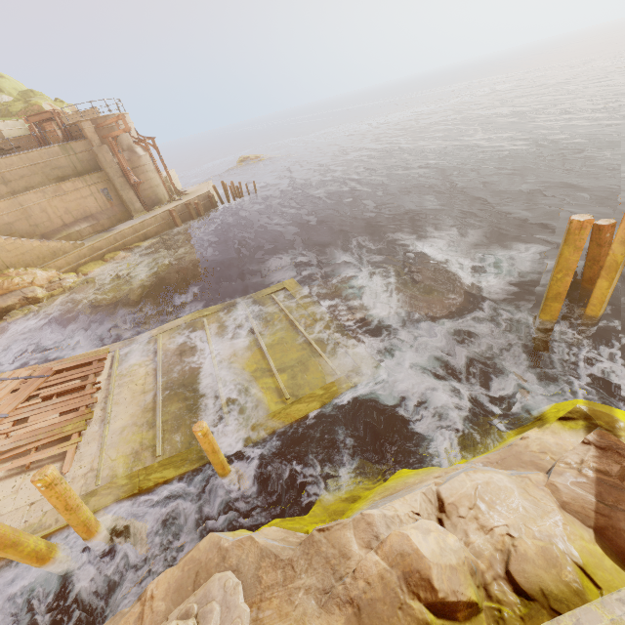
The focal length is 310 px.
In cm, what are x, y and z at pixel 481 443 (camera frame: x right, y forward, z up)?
(346, 638, -268)

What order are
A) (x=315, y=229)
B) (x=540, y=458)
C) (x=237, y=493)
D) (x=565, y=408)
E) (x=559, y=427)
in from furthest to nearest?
1. (x=315, y=229)
2. (x=237, y=493)
3. (x=565, y=408)
4. (x=559, y=427)
5. (x=540, y=458)

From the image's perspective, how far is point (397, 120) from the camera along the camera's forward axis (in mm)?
61375

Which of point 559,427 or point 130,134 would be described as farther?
point 130,134

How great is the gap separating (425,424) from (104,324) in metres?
15.4

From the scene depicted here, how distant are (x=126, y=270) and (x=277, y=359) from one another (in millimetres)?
15972

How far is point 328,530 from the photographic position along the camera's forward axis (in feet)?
13.6

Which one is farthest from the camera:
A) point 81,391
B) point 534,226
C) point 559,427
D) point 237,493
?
point 534,226

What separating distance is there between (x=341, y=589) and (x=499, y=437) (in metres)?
4.29

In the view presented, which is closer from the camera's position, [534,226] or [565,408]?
[565,408]

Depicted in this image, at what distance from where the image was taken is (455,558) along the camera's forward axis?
3.54 m

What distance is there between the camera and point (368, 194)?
2456cm

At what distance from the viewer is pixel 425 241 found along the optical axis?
51.5ft

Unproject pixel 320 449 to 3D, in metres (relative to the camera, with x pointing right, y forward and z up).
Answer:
(0.20, 7.70, -3.38)

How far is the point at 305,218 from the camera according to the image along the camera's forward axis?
916 inches

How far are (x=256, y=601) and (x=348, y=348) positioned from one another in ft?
20.8

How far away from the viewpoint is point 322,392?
8070mm

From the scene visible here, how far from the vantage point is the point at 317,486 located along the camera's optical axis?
6977 millimetres

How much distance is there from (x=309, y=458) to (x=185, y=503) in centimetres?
303

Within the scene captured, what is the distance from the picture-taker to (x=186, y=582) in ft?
13.8

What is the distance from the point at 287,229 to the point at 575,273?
16.2m

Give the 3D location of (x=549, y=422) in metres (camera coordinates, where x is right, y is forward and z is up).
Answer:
(4.31, 5.68, -2.00)
